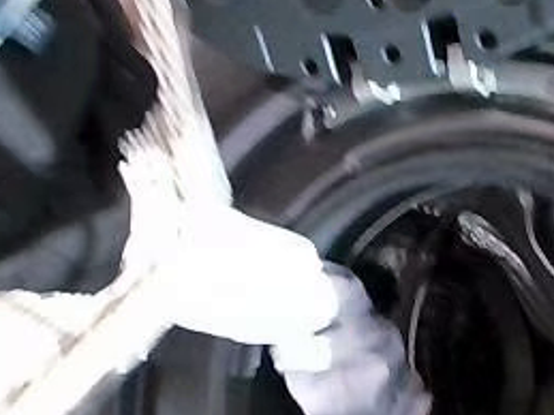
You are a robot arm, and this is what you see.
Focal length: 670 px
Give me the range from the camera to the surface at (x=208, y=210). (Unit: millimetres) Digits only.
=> 353
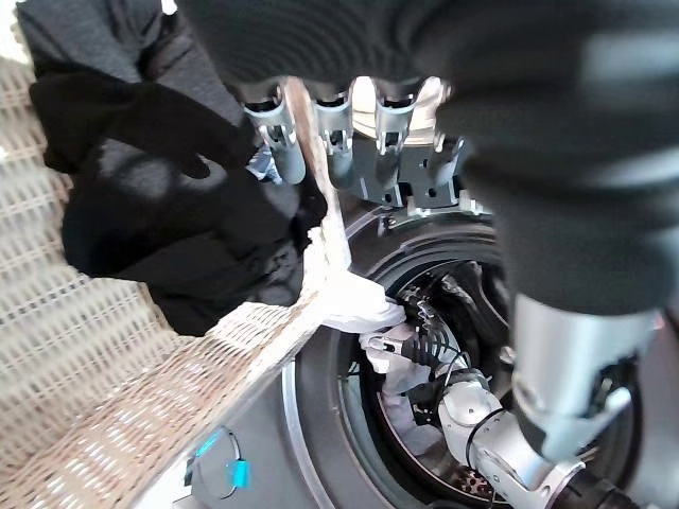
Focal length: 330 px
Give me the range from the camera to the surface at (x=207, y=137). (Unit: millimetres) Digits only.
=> 192
